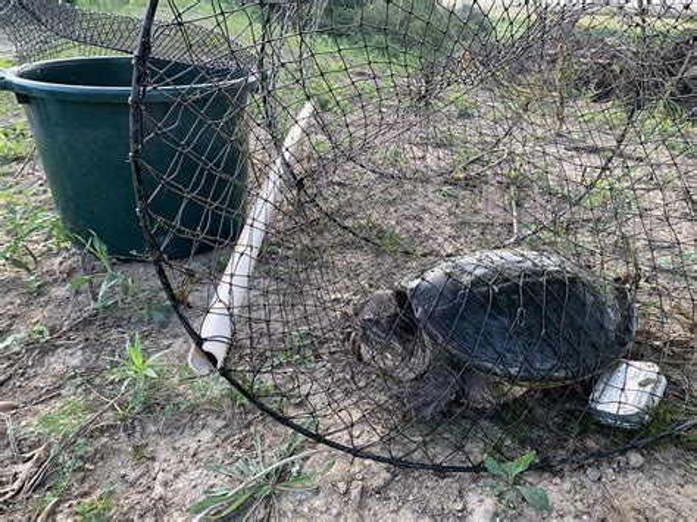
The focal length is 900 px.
Operator: Determine the length of the turtle shell at pixel (524, 315).
Robot: 0.32 m
Operator: How far is the turtle shell at pixel (524, 315) from where the picture was taken?
Robot: 1.24 m
